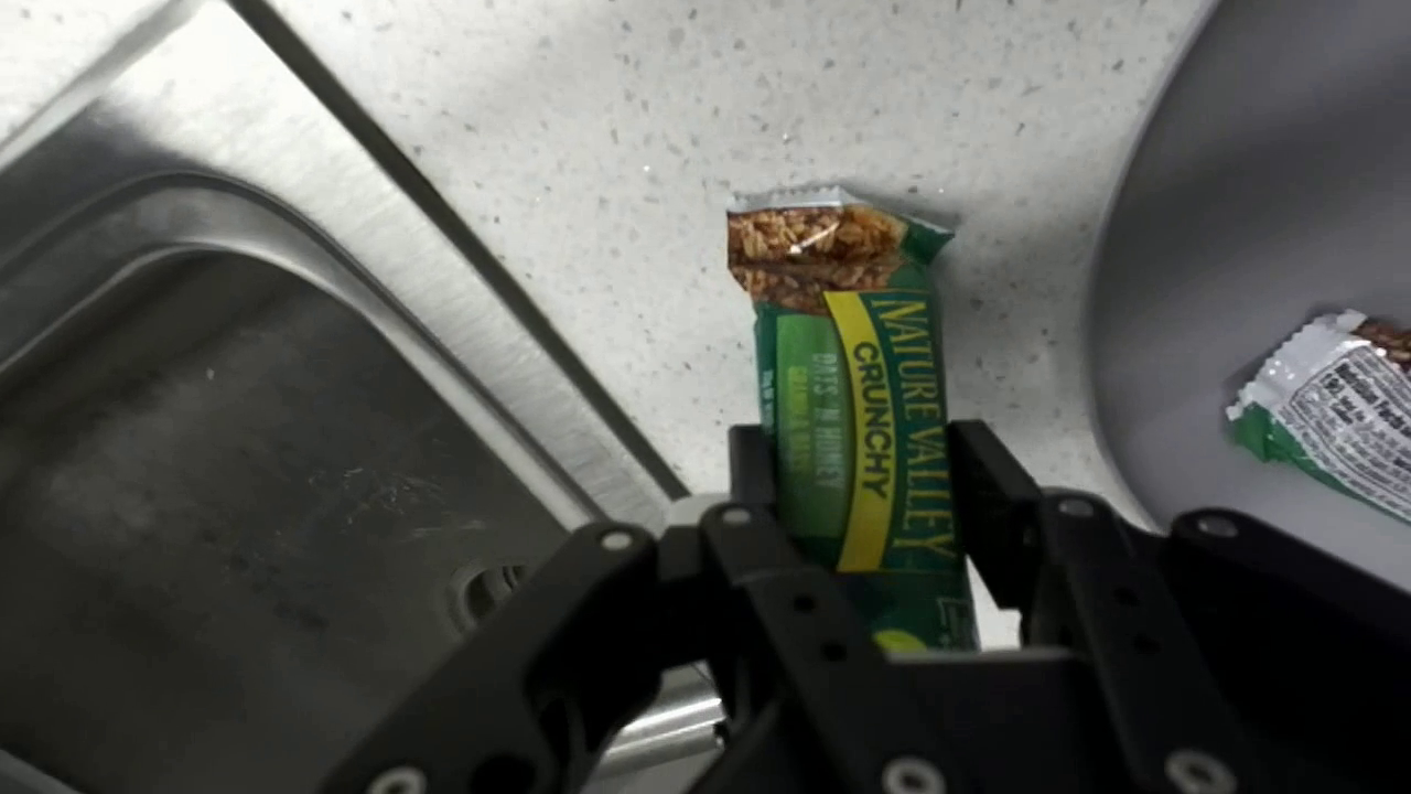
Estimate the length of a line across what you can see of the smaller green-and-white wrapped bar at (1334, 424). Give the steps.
True size: about 3.8 cm
Opposite edges: (1312, 476), (1371, 342)
Size in the image = sqrt((1371 - 1312)^2 + (476 - 342)^2) = 146 px
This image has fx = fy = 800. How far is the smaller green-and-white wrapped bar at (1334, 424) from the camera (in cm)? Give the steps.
Depth = focal length * true size / size in the image = 800 * 3.8 / 146 = 20.8 cm
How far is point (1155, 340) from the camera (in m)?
0.21
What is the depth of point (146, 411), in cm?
43.0
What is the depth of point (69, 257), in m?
0.23
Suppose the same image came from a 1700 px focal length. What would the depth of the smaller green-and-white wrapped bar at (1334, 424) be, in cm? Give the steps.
Depth = focal length * true size / size in the image = 1700 * 3.8 / 146 = 44.2 cm
